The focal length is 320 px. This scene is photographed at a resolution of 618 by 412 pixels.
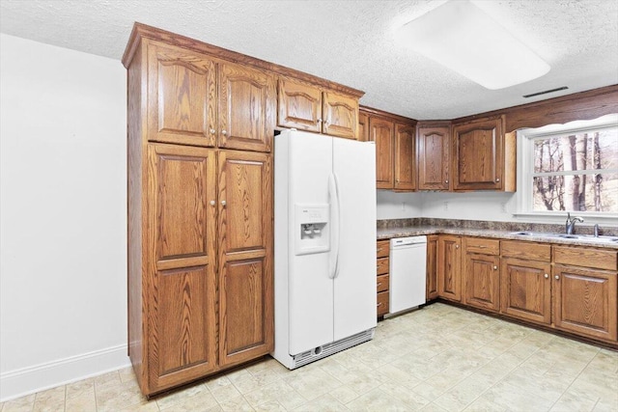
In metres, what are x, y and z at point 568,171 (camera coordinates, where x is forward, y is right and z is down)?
(3.54, 2.85, -0.38)

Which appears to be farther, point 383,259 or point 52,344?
point 383,259

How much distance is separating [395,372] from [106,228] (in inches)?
95.4

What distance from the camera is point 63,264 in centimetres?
230

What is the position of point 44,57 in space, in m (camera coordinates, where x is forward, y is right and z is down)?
(2.22, -1.82, -1.02)

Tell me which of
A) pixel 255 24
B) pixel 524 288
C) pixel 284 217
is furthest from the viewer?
pixel 524 288

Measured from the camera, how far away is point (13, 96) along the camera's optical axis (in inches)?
84.2

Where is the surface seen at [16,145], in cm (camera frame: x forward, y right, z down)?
(216, -195, -41)

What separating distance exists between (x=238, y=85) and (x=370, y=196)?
56.9 inches

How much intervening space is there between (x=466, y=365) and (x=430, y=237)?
1667 mm

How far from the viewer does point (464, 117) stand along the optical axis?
4.11 m

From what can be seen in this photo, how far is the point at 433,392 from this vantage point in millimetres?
2160

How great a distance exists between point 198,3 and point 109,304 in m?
2.18

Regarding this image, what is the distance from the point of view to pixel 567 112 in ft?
10.7

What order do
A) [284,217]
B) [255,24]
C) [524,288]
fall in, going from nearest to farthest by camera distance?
[255,24] → [284,217] → [524,288]

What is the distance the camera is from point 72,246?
2.33 metres

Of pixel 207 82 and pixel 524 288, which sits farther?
pixel 524 288

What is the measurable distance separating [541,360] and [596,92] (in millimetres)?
2538

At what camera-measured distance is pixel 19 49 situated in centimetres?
214

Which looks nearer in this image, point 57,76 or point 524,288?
point 57,76

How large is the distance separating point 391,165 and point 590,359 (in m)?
2.56

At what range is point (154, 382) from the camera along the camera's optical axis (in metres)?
2.05

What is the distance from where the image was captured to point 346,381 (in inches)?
89.8
